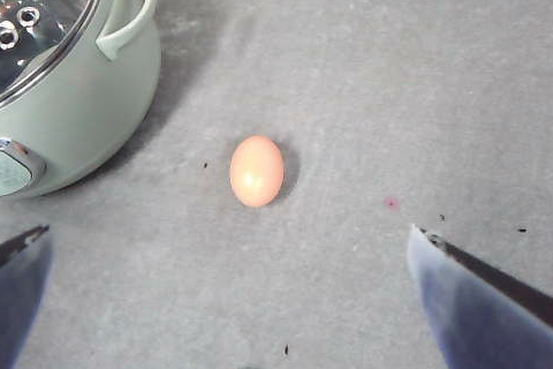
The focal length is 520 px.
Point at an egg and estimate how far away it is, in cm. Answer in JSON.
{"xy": [258, 166], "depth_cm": 39.6}
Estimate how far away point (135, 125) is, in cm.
45.6
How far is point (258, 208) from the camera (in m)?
0.42
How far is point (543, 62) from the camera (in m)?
0.42
